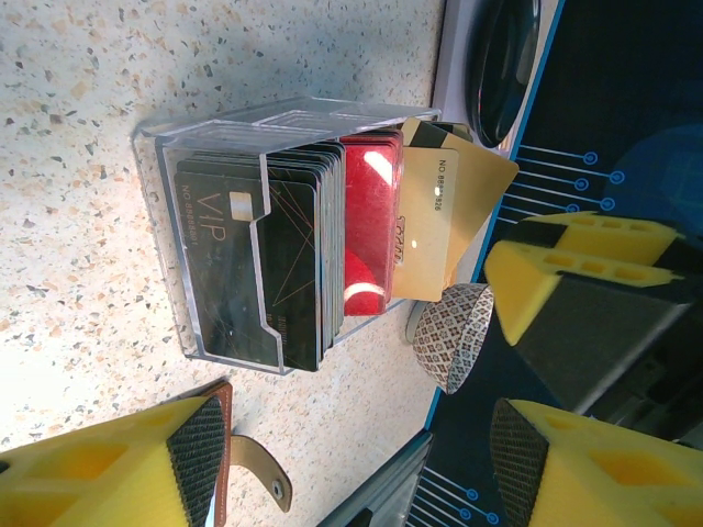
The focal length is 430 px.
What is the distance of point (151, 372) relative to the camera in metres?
0.186

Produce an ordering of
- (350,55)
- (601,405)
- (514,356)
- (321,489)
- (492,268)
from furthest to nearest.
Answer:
(514,356)
(321,489)
(350,55)
(492,268)
(601,405)

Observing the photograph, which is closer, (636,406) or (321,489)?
(636,406)

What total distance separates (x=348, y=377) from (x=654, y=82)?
55.2cm

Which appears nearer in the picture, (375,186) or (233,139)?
(233,139)

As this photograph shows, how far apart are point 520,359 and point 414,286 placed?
488mm

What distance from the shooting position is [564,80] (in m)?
0.607

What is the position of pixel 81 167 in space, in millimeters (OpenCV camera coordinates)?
(-88, -31, 137)

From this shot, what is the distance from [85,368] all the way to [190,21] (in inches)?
5.27

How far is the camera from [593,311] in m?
0.144

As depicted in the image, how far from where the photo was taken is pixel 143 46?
0.465 ft

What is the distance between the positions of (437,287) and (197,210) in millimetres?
127

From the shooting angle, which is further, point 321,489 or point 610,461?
point 321,489

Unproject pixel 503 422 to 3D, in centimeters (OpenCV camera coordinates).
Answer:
(3.1, 3.3, 8.8)

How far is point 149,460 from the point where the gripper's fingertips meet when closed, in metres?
0.043

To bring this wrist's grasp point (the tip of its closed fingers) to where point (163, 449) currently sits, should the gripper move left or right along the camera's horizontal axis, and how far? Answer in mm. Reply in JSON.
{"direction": "left", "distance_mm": 31}

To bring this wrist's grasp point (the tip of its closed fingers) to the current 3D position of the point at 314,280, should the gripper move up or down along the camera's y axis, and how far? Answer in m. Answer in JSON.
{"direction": "up", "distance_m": 0.028}

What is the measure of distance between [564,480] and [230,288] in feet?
0.431

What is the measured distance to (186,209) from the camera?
0.153 metres

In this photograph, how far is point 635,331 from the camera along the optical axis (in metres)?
0.137

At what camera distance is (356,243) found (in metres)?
0.191

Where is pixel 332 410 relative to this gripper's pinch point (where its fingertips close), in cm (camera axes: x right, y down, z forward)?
(-1.7, 8.7, 25.9)

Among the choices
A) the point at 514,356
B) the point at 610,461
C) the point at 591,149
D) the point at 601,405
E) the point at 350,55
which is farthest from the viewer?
the point at 514,356

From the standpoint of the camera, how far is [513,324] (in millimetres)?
164

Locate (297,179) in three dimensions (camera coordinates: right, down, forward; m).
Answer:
(-0.019, -0.028, 0.146)

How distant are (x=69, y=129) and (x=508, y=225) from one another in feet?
1.988

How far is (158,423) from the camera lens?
0.075 meters
